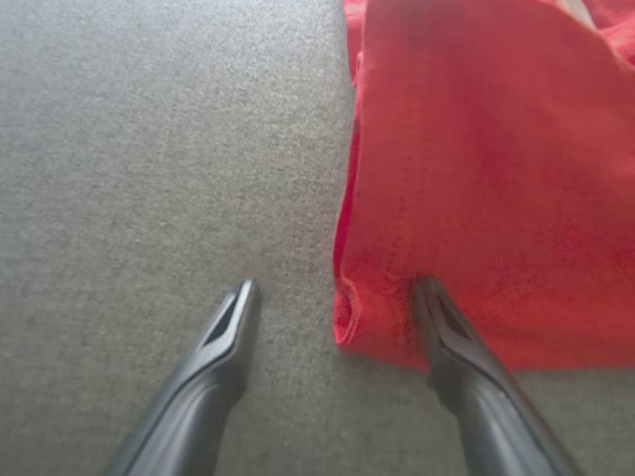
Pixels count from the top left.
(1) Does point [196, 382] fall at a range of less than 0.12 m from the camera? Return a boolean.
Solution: True
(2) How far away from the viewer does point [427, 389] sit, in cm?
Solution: 9.3 cm
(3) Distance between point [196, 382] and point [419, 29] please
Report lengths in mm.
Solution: 92 mm
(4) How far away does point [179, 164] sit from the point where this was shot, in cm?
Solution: 12.1 cm
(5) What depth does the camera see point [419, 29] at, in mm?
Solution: 92 mm
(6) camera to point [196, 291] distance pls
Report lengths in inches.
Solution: 4.1 in
